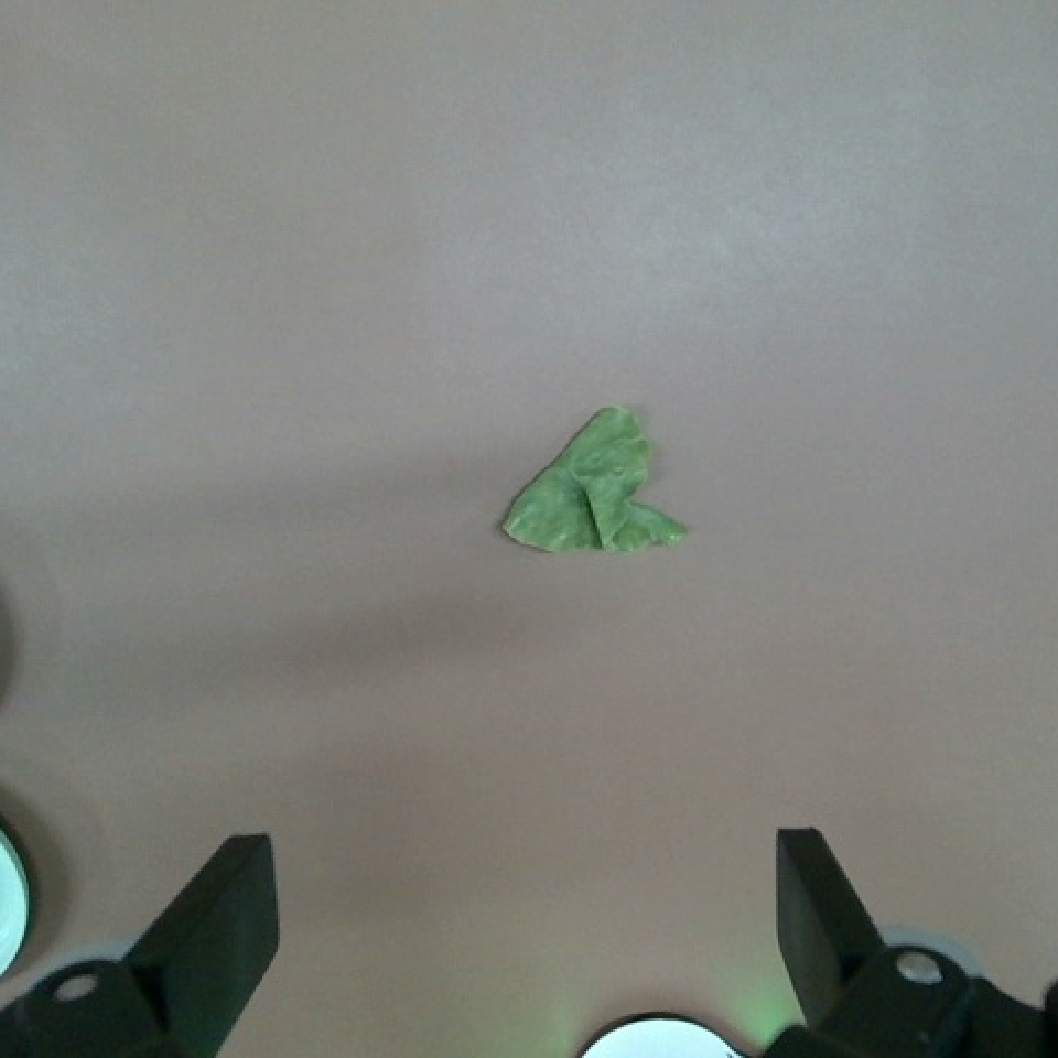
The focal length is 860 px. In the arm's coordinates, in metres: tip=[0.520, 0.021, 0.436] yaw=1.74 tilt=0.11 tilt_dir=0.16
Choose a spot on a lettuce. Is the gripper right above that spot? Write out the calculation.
Lettuce: at (596, 497)
Going straight down, the gripper lands at: (562, 478)
Gap right in the image ≈ 0.023 m
Gap up in the image ≈ -0.012 m
Image right, in the arm's axes = (cos(yaw), sin(yaw)) = (cos(1.74), sin(1.74)) = (-0.168, 0.986)
Image up, in the arm's axes = (-sin(yaw), cos(yaw)) = (-0.986, -0.168)
Move = gap right · image right + gap up · image up = 0.023 · (-0.168, 0.986) + (-0.012) · (-0.986, -0.168) = (0.008, 0.025) m
Goal = tip + move = (0.520, 0.021) + (0.008, 0.025) = (0.528, 0.046) m
Distance to move = √(0.008² + 0.025²) = 0.026 m
Lined up (within 0.02 m)? 0.026 ≥ 0.02, so no
